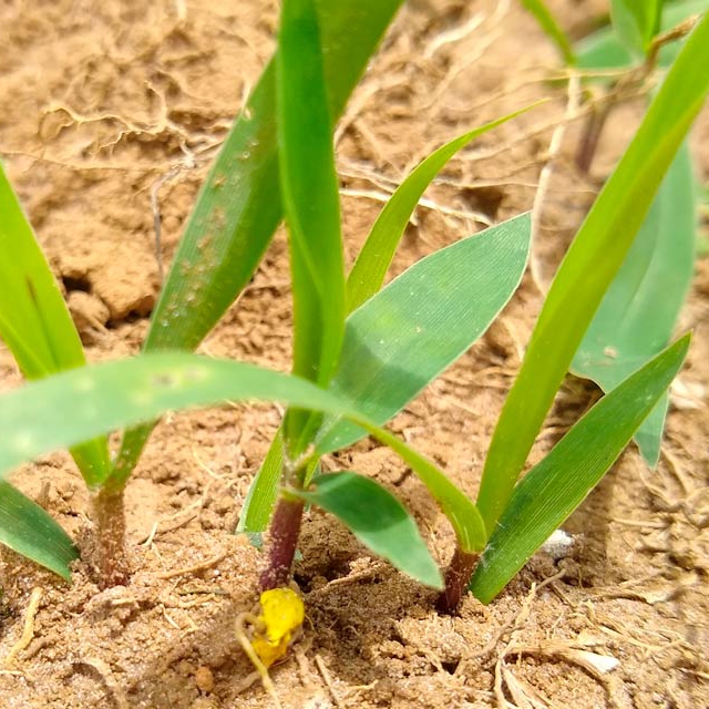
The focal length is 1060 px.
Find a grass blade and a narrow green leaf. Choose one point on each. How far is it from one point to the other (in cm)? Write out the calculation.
Grass blade: at (411, 339), depth ≈ 11.8 cm
Narrow green leaf: at (646, 298), depth ≈ 16.2 cm
Offset across the image ≈ 4.3 cm
Depth offset = 16.2 - 11.8 = 4.4 cm
Total distance = √(offset across the image² + depth offset²) = √(4.3² + 4.4²) = 6.2 cm
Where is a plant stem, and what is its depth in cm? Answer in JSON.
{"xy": [109, 536], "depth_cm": 12.9}
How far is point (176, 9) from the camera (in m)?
0.196
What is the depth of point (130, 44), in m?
0.195
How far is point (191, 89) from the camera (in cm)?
18.7
